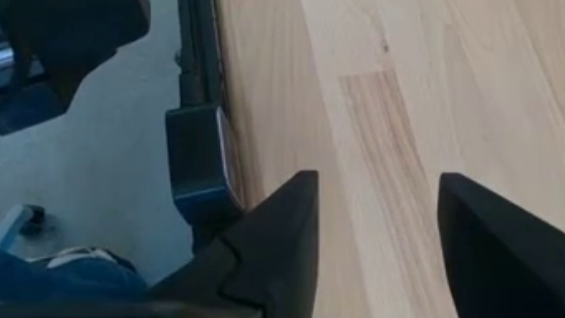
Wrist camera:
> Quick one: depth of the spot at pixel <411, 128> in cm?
30.8 cm
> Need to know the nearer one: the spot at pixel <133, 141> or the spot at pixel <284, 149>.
The spot at pixel <284, 149>
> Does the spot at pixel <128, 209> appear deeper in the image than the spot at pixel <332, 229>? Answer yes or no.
Yes
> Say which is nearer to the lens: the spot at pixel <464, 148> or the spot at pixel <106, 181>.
The spot at pixel <464, 148>
